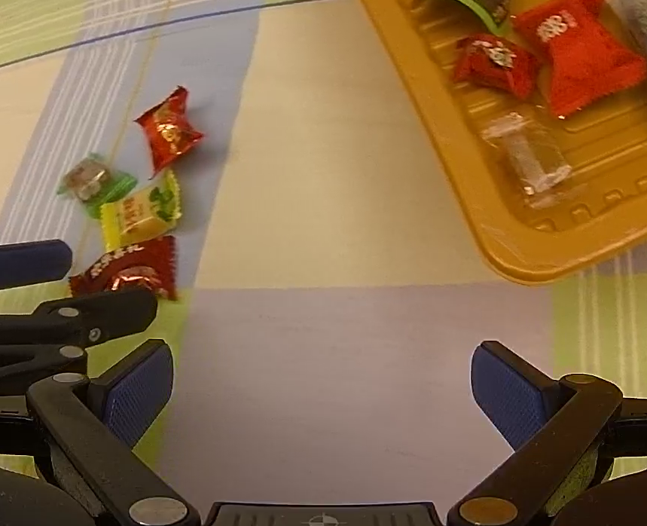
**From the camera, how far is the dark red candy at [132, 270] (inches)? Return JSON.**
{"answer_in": 9}

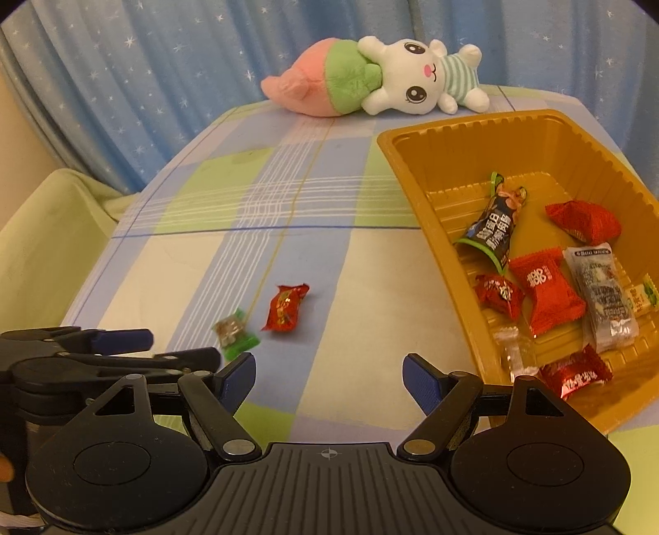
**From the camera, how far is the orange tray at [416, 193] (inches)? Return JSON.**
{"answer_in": 8}

